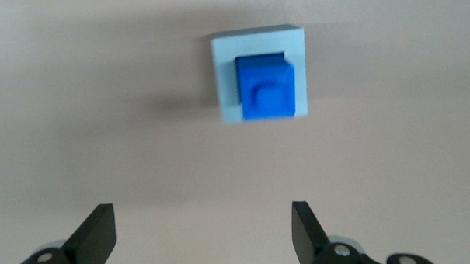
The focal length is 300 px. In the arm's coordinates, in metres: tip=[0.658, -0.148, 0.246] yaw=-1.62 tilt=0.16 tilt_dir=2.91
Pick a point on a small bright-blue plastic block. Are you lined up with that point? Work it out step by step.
Small bright-blue plastic block: at (265, 75)
Spot straight below the gripper: (221, 101)
Error right in the image ≈ 0.042 m
Error up in the image ≈ 0.038 m
Image right, in the arm's axes = (cos(yaw), sin(yaw)) = (cos(-1.62), sin(-1.62)) = (-0.049, -0.999)
Image up, in the arm's axes = (-sin(yaw), cos(yaw)) = (0.999, -0.049)
Move = error right · image right + error up · image up = 0.042 · (-0.049, -0.999) + 0.038 · (0.999, -0.049) = (0.036, -0.044) m
Target = tip + move = (0.658, -0.148) + (0.036, -0.044) = (0.694, -0.192) m
Length of the move = √(0.036² + (-0.044)²) = 0.057 m
Lined up (within 0.02 m)? 0.057 ≥ 0.02, so no
